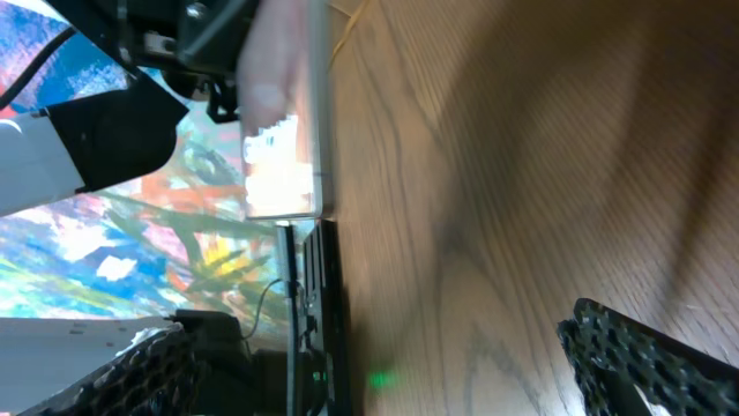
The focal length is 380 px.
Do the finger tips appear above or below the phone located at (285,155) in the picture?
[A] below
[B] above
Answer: [A] below
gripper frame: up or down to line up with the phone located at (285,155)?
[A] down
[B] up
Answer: [B] up
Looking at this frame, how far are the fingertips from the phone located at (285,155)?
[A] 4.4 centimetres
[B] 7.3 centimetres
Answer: [B] 7.3 centimetres
